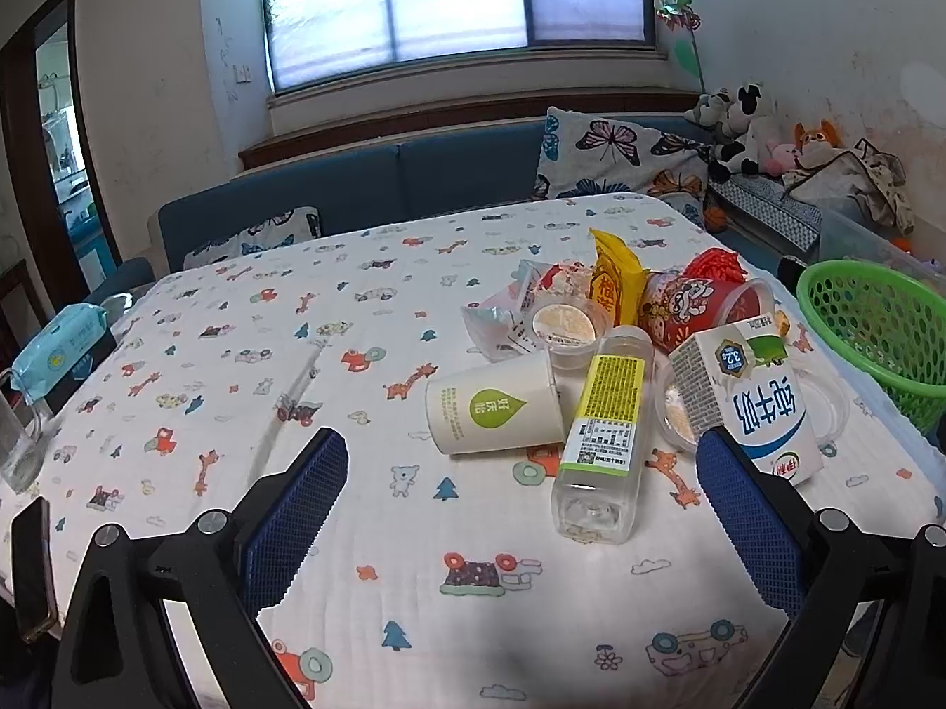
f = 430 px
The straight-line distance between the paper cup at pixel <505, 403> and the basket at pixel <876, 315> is 558 mm.
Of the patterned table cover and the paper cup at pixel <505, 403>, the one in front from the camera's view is the patterned table cover.
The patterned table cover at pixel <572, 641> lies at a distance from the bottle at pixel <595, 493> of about 83 mm.
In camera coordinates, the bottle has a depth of 203 mm.
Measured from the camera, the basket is 458 mm away.
